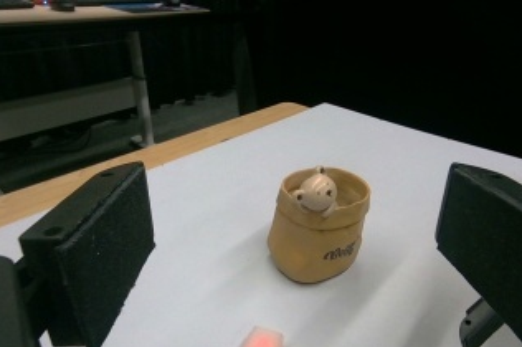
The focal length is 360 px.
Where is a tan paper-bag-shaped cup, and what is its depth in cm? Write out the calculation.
Pixel: (314, 243)
Edge pixels: (274, 216), (360, 234)
Span in pixels = √((360 − 274)² + (234 − 216)²) = 88 px
True span ≈ 7.4 cm
Distance = focal length × true span / span in pixels = 360 × 7.4 / 88 = 30.3 cm
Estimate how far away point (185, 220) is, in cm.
38.7
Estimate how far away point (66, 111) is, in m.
1.639
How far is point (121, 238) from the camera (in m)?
0.085
